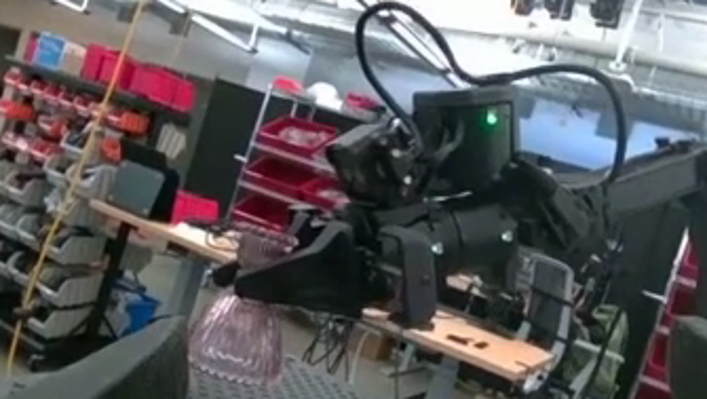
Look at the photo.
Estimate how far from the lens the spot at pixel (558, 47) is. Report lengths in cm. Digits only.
434.5
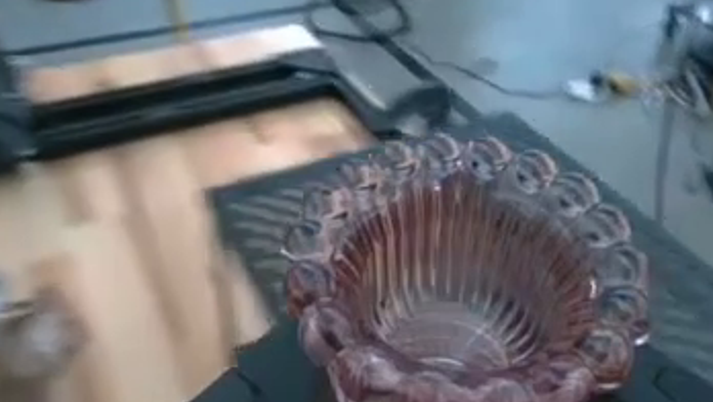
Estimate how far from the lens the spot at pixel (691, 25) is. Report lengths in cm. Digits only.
279.1
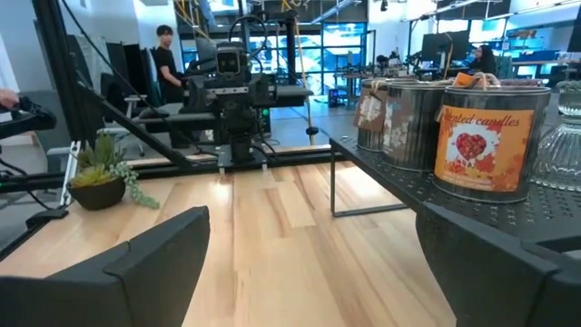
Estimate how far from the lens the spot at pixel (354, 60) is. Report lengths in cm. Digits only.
467.3
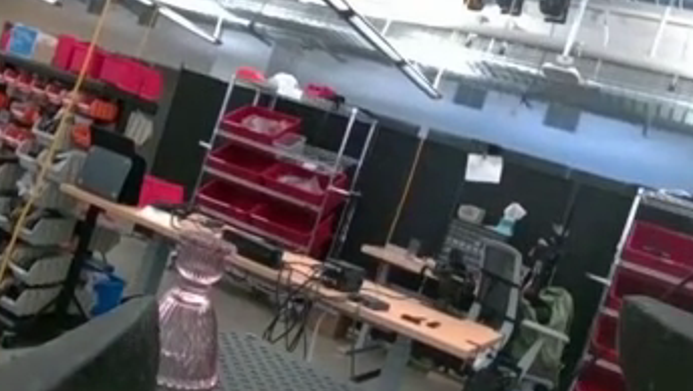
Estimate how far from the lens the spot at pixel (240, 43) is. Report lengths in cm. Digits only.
510.4
